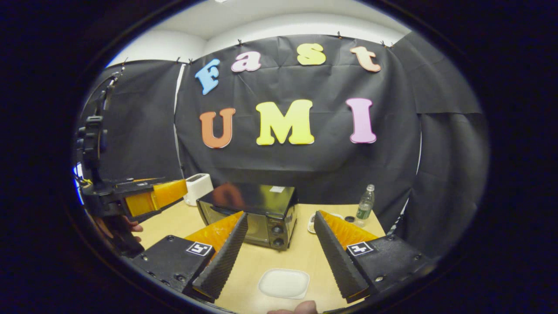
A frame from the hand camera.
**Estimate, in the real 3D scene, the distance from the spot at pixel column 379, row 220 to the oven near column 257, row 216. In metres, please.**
0.904

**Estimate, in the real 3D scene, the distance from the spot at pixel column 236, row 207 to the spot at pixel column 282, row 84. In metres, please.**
0.796

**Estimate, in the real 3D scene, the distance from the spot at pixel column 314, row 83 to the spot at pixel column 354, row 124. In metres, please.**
0.368

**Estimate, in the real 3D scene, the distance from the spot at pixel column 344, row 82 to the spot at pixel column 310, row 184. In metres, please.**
0.746

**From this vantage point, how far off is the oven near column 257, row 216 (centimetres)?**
36.2

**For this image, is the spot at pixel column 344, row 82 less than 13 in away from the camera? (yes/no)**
No

